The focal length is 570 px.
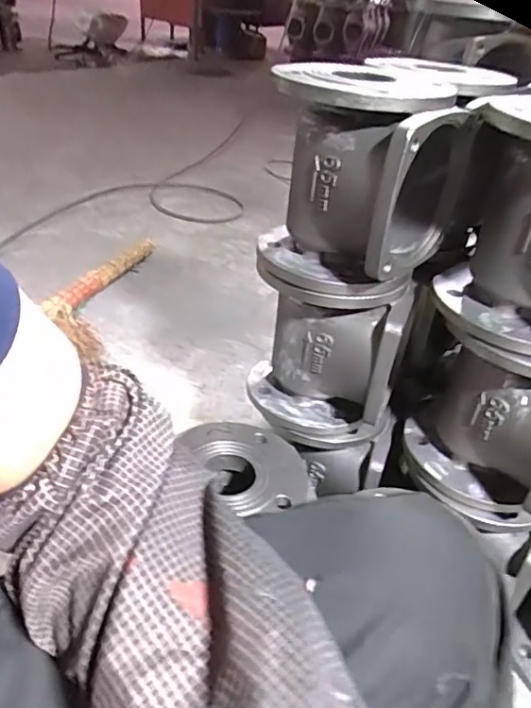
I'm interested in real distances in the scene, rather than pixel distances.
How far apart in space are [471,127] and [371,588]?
40.4cm

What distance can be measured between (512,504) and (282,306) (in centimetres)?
33.1

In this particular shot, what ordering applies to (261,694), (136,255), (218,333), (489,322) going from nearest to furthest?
(261,694)
(489,322)
(218,333)
(136,255)

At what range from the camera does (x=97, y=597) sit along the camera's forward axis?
21.6cm

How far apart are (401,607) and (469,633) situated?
3.5 cm

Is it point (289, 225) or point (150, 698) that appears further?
point (289, 225)

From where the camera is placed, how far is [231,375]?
115.8cm

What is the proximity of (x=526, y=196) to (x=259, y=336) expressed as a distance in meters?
0.774

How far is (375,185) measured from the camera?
1.732 feet

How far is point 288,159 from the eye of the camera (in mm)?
2099

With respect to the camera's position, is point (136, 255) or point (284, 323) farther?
point (136, 255)

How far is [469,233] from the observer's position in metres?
0.709

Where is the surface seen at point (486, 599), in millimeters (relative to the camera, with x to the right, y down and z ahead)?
(103, 115, 265)

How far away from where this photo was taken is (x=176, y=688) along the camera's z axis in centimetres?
19.0

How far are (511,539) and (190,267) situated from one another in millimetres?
1030

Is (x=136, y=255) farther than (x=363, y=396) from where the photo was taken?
Yes

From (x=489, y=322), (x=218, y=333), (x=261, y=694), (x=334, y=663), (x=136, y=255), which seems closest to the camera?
(x=261, y=694)

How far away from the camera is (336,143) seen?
528 mm

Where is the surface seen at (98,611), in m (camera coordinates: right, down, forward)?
(-0.063, 0.097, 0.215)

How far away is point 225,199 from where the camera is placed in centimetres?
182.0

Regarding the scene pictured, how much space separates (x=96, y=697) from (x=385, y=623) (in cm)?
12.2

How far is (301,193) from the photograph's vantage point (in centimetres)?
58.0

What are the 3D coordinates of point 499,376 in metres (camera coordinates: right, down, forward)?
(0.235, 0.022, 0.571)
